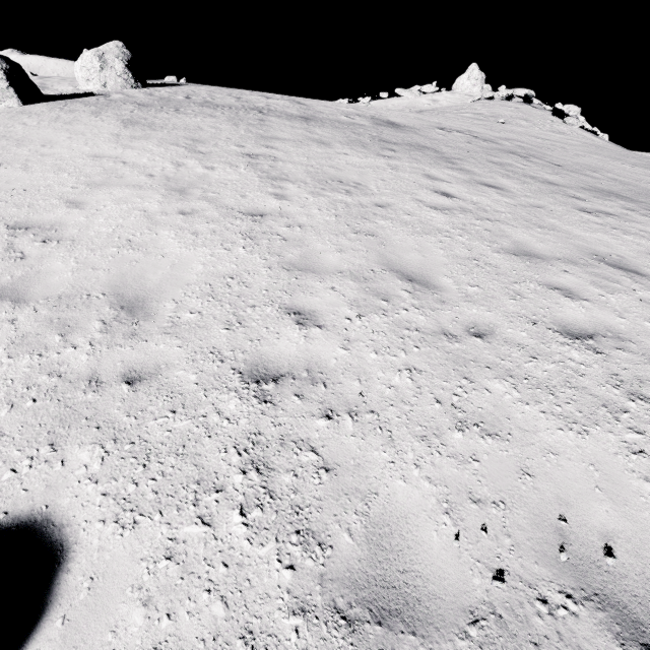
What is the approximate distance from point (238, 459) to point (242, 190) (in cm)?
645

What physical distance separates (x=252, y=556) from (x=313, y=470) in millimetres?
761

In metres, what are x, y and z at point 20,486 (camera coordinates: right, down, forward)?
(-2.52, 1.34, 2.69)

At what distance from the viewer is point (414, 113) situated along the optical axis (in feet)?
69.5

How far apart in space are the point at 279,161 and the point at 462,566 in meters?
9.72

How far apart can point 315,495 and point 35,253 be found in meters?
5.89

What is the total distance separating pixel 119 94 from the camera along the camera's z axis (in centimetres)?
1625

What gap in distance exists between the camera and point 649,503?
9.04 feet

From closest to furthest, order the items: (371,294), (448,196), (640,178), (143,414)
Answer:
(143,414)
(371,294)
(448,196)
(640,178)

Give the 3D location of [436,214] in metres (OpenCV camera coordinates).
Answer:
(2.44, -2.41, 7.12)

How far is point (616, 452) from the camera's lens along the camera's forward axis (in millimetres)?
3092

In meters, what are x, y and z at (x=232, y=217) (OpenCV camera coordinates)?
(-1.85, -2.13, 6.46)

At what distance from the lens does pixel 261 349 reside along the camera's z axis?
3885 mm

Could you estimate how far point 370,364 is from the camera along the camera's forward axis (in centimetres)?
378

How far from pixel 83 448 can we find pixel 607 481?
15.4ft

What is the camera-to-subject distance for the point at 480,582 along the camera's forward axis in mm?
2318

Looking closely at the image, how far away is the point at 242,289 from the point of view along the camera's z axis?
4734mm

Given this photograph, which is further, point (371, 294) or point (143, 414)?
point (371, 294)

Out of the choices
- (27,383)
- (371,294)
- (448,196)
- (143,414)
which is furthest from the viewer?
(448,196)

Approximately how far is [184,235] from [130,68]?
19.1 meters

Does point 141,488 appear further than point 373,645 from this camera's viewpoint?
Yes

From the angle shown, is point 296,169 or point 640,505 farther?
point 296,169

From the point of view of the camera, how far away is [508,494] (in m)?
2.77
